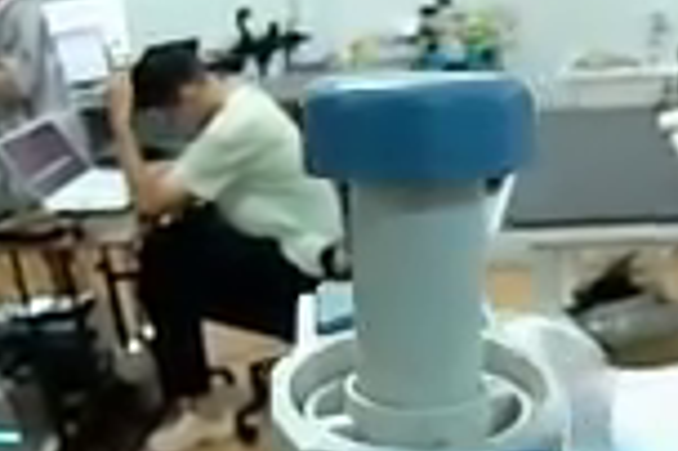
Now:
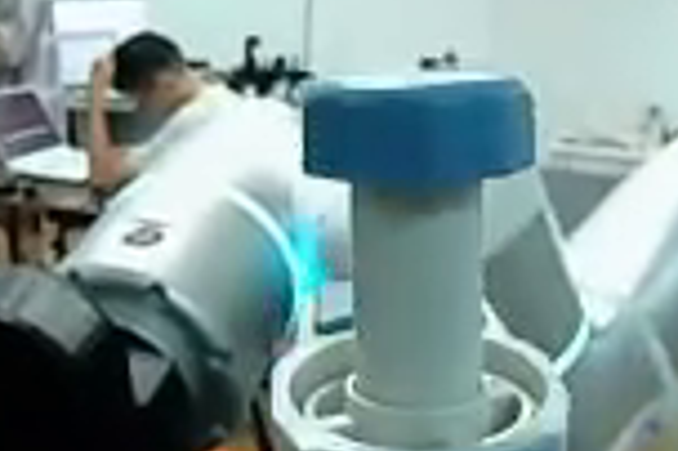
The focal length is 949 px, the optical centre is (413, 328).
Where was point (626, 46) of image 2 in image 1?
out of view
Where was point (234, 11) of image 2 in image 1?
out of view
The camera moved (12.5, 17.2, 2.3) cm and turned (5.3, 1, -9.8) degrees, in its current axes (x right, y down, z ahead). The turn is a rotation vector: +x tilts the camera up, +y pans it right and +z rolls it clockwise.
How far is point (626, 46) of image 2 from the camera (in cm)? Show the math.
Same point in image 1: out of view, so can't triangulate
Estimated depth ~ 500.1 cm
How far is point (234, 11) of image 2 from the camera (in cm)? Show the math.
Same point in image 1: out of view, so can't triangulate
Estimated depth ~ 537.7 cm
